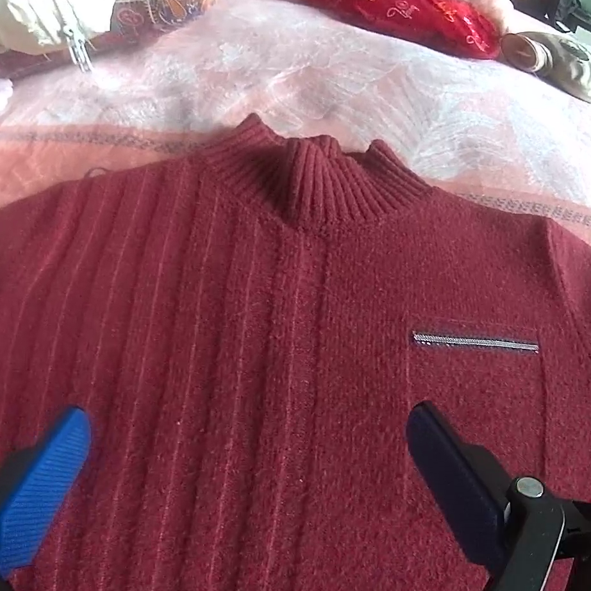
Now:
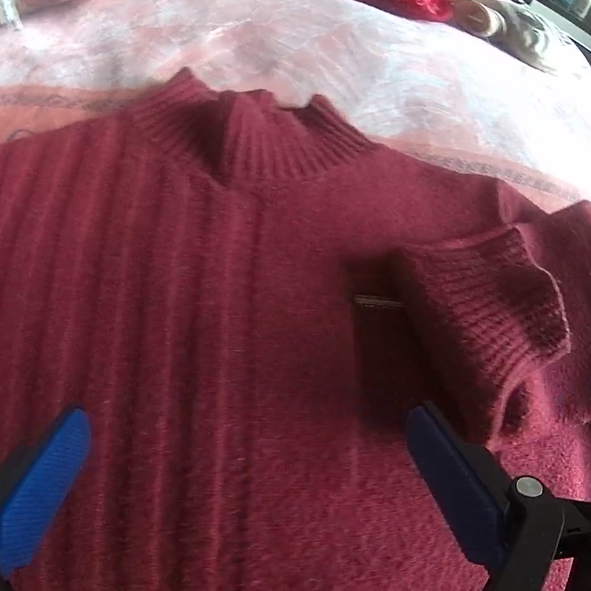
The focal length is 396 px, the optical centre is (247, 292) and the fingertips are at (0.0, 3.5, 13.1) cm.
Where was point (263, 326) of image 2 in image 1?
[327, 359]
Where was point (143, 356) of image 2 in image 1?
[215, 383]
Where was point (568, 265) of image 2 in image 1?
out of view
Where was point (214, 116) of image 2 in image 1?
[282, 162]
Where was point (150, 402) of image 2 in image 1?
[220, 425]
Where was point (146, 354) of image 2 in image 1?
[218, 381]
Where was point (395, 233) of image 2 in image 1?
[450, 274]
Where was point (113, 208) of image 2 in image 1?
[188, 245]
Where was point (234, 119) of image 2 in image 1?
[300, 165]
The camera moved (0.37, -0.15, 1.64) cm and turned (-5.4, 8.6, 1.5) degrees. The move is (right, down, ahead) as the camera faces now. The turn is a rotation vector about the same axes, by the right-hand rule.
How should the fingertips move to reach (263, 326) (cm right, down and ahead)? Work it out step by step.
Match in image 1: (327, 359)
Lens distortion: small
Without the rotation = (327, 359) rotated by (5.4, -8.6, -1.5) degrees = (267, 319)
Parallax in y = 319 - 326 = -7 px, too small to triangulate
Depth ≈ 18.2 cm
Right of the camera = (x - centre x) × depth / focal length = (263 - 247) × 18.2 / 396 = 0.7 cm
Down from the camera = (y - centre y) × depth / focal length = (326 - 292) × 18.2 / 396 = 1.6 cm
From the fingertips = (right, down, depth) - fingertips = (0.7, 1.6, 18.2) - (0.0, 3.5, 13.1) = (0.7, -1.9, 5.1) cm
Is that point where the fingertips would close? no
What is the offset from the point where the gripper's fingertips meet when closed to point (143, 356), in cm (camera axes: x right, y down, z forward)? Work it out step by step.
Match in image 1: (215, 383)
Lens distortion: too large to triangulate
Depth ≈ 17.2 cm
Right of the camera ≈ -4.7 cm
Down from the camera ≈ 2.9 cm
From the fingertips = (right, down, depth) - fingertips = (-4.7, 2.9, 17.2) - (0.0, 3.5, 13.1) = (-4.7, -0.6, 4.1) cm
Is that point where the fingertips would close? no
